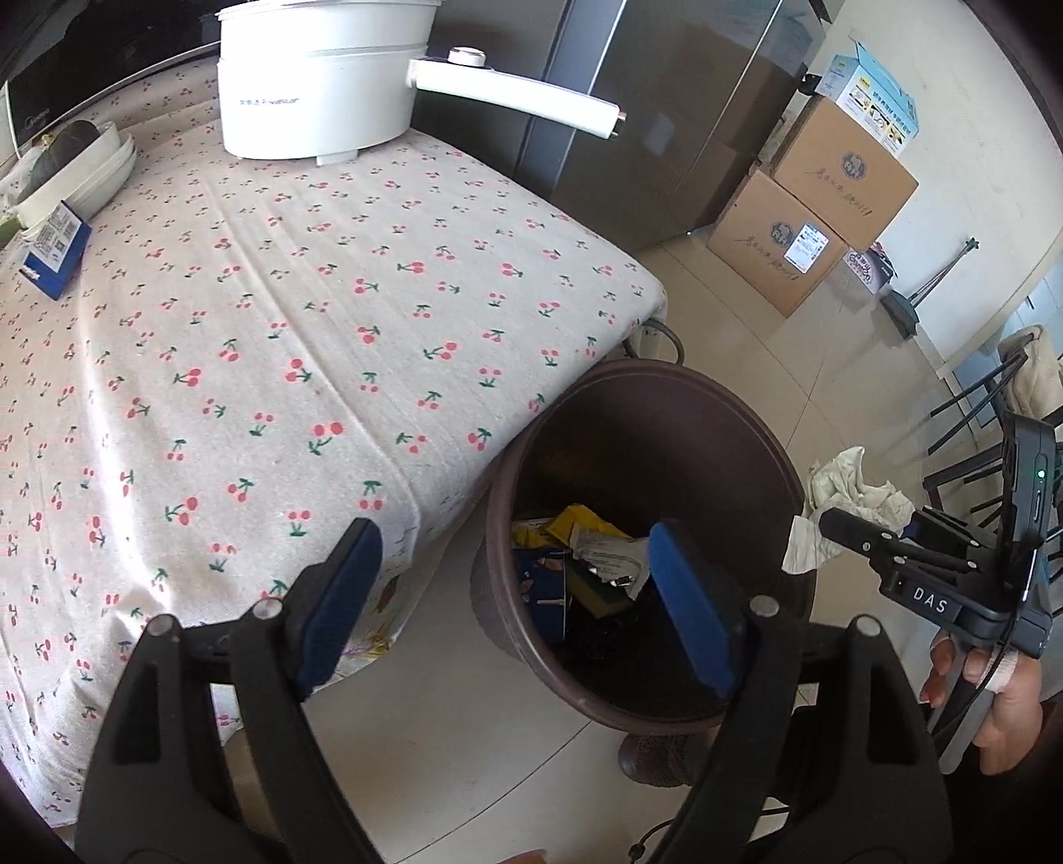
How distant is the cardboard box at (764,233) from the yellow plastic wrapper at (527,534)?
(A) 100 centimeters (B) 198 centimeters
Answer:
(A)
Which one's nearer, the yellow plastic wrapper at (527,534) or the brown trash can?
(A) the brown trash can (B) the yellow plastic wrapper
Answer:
(A)
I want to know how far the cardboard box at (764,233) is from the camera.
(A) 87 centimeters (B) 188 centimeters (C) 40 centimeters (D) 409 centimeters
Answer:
(A)
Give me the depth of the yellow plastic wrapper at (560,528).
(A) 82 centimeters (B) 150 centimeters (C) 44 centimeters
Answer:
(C)
